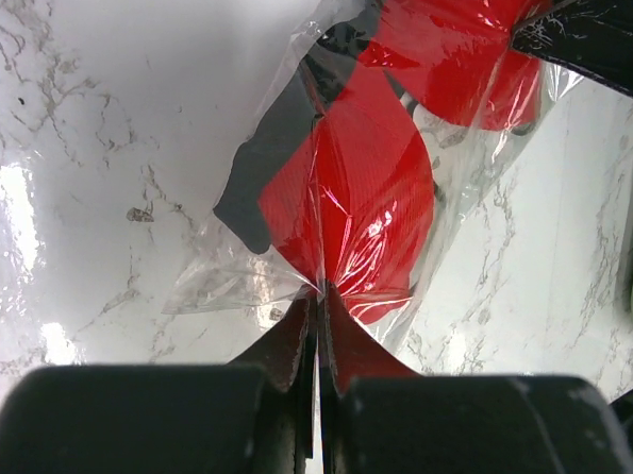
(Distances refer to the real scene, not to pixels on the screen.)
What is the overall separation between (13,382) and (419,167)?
19.4 cm

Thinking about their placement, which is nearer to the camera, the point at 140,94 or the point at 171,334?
the point at 140,94

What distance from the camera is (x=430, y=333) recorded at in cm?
27.8

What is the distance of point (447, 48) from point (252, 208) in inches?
5.40

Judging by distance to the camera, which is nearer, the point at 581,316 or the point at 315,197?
the point at 315,197

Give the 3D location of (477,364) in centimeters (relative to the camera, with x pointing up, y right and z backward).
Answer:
(-9.6, 12.1, -31.1)

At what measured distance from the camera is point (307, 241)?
150mm

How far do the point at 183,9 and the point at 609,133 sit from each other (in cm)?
32.9

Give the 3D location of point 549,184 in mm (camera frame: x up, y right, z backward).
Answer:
(39, 173, -305)

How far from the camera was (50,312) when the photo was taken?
168 mm

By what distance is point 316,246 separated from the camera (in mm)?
150

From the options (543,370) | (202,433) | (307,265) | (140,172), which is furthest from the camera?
(543,370)

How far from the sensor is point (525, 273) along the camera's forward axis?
31.5cm

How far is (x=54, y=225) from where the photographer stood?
0.162 m

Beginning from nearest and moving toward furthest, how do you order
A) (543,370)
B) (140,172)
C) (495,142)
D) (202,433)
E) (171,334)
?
(202,433)
(140,172)
(171,334)
(495,142)
(543,370)

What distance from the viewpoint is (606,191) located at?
0.345 m

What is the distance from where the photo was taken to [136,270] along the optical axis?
0.593 feet

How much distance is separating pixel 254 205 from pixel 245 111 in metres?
0.057

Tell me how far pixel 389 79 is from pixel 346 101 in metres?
0.036

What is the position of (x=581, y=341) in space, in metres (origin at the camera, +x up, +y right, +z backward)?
(-0.098, 0.246, -0.380)

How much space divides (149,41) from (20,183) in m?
0.072

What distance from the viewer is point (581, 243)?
343 millimetres

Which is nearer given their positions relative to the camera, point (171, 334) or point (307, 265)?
point (307, 265)
